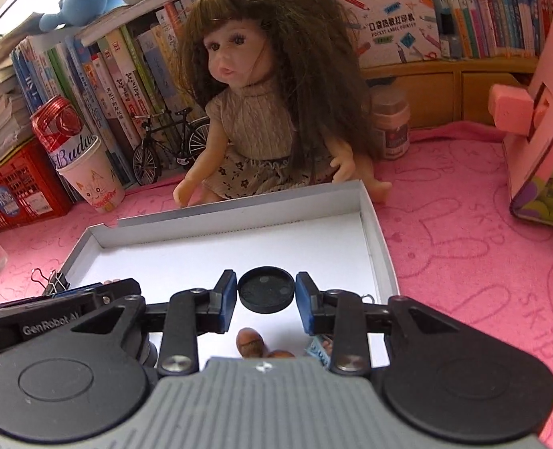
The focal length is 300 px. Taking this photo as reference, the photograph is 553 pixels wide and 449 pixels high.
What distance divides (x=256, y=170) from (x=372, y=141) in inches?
4.98

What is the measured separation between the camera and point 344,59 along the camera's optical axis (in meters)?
0.221

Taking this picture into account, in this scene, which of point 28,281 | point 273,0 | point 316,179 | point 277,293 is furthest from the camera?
point 28,281

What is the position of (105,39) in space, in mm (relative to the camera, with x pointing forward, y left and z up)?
(306, 238, 255)

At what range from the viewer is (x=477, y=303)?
167mm

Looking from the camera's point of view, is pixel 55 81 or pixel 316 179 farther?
pixel 55 81

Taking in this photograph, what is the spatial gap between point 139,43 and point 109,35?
4.7 centimetres

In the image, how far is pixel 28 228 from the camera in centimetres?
44.5

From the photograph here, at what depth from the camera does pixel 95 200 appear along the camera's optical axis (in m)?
0.371

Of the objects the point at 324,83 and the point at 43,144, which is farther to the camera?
the point at 43,144

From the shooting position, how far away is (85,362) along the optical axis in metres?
0.050

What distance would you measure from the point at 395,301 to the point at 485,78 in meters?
0.351

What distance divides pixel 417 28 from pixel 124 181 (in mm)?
464

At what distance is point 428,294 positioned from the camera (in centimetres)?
18.6

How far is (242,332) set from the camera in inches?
7.32

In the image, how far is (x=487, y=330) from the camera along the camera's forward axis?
0.151m

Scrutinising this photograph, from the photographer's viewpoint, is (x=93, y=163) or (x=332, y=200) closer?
(x=332, y=200)

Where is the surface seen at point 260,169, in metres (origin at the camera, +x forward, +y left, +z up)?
(0.316, 0.017, 0.059)

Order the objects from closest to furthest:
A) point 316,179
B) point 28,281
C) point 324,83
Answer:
1. point 324,83
2. point 316,179
3. point 28,281

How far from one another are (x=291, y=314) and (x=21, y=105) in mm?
502

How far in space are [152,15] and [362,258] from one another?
0.383m

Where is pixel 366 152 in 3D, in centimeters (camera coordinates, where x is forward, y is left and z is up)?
(28.2, -9.0, 7.0)

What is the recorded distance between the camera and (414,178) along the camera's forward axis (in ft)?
0.914
